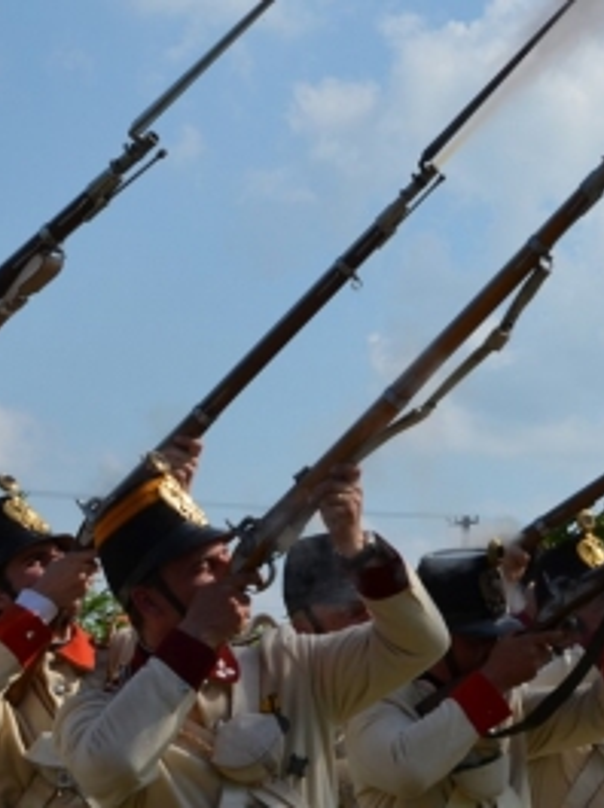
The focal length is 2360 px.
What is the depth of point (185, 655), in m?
6.535
